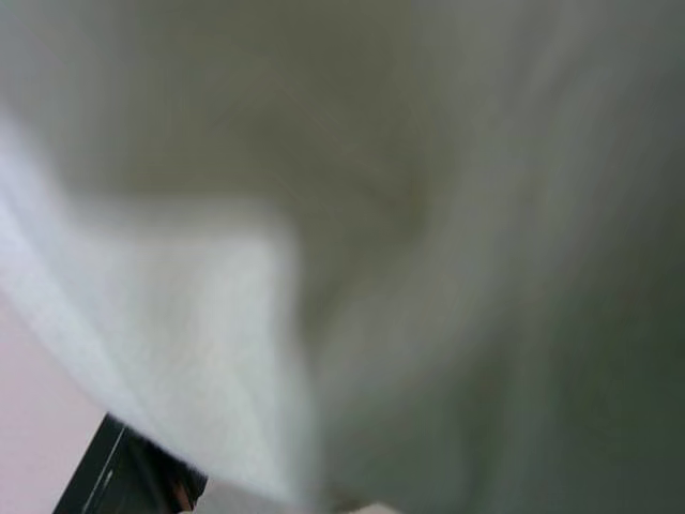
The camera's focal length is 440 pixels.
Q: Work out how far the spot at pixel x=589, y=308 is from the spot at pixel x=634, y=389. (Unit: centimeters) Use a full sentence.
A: The vector from the spot at pixel x=589, y=308 to the spot at pixel x=634, y=389 has a length of 1.3 centimeters.
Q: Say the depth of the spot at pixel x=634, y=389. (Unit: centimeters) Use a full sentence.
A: The spot at pixel x=634, y=389 is at a depth of 6.2 centimeters.
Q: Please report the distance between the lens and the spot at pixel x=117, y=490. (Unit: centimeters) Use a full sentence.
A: From the viewpoint of this photo, the spot at pixel x=117, y=490 is 7.4 centimeters away.
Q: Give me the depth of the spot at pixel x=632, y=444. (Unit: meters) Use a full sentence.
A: The spot at pixel x=632, y=444 appears at a camera distance of 0.059 meters.
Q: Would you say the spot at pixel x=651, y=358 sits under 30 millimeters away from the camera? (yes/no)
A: No
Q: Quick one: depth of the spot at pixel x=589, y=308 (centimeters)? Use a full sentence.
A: The spot at pixel x=589, y=308 has a depth from the camera of 6.9 centimeters.
